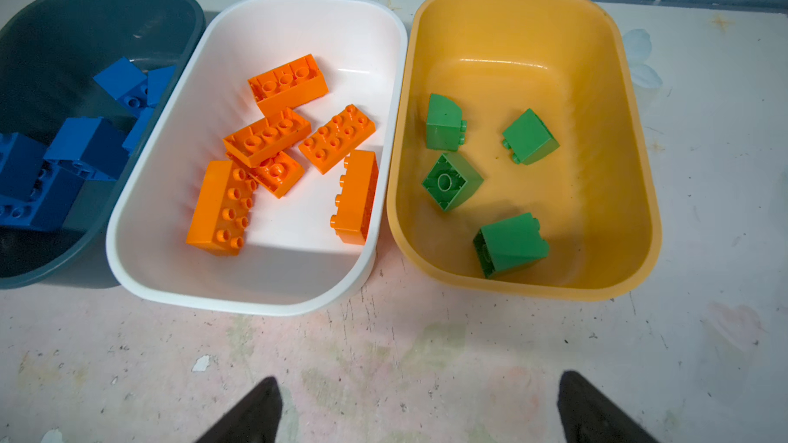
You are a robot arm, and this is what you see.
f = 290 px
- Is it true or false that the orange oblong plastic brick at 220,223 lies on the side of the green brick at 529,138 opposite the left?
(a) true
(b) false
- (b)
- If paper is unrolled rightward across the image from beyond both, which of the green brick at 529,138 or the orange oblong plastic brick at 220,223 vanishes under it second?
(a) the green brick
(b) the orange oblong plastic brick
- (a)
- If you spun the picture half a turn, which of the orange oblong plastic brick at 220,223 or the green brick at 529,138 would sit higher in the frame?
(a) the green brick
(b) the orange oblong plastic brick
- (b)
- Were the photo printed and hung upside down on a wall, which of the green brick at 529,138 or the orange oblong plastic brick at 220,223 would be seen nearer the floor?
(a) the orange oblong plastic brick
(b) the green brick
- (b)
